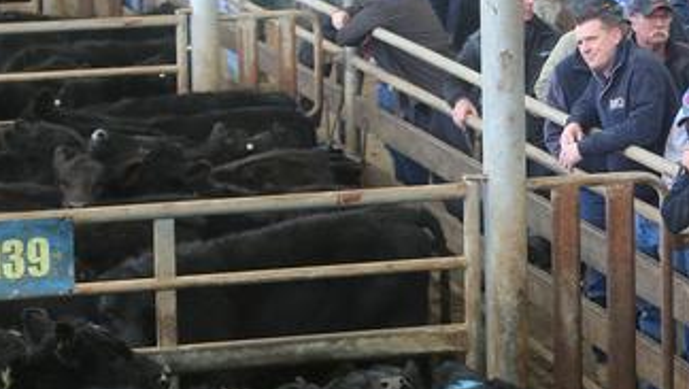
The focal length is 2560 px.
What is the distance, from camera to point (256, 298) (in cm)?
1043

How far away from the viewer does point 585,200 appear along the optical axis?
411 inches

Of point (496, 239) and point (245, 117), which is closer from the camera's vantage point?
point (496, 239)

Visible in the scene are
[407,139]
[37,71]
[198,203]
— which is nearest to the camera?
[198,203]

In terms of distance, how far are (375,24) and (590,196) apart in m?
3.41

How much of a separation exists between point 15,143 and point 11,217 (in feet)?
14.4

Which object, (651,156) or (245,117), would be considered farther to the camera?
(245,117)

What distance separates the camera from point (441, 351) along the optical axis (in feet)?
31.7

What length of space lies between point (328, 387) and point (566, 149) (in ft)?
6.42

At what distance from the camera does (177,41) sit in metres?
15.5

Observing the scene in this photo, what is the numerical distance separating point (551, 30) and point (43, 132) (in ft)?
9.11

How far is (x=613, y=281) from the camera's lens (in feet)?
30.9

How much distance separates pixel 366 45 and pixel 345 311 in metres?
3.64

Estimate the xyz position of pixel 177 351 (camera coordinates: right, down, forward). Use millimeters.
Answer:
(-616, 581, 9447)

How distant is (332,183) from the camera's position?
1266 cm

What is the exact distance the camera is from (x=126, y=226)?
1117cm

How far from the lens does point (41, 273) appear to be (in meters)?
9.12

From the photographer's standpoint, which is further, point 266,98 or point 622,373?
point 266,98

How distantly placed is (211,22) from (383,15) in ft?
5.91

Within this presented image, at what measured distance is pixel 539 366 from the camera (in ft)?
36.6

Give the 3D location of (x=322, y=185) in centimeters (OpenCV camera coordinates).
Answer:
(-11, -4, 1237)

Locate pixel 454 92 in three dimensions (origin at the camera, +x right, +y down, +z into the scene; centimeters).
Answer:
(55, -51, 1284)

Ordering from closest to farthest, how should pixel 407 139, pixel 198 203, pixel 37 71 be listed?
pixel 198 203 → pixel 407 139 → pixel 37 71
